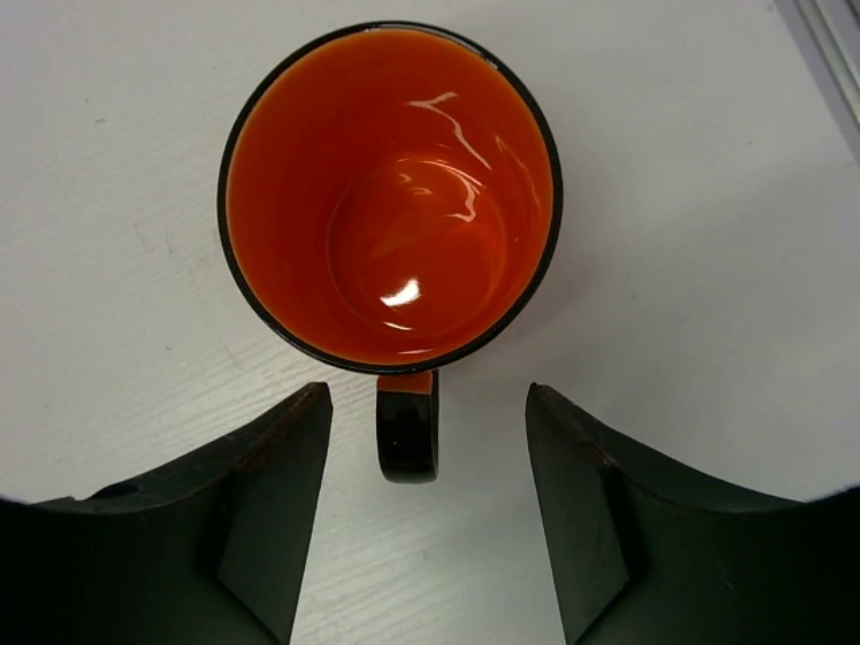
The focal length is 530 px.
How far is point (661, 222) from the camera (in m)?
0.213
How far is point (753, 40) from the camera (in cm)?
21.5
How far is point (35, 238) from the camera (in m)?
0.228
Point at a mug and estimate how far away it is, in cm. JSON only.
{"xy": [389, 195], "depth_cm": 21.4}
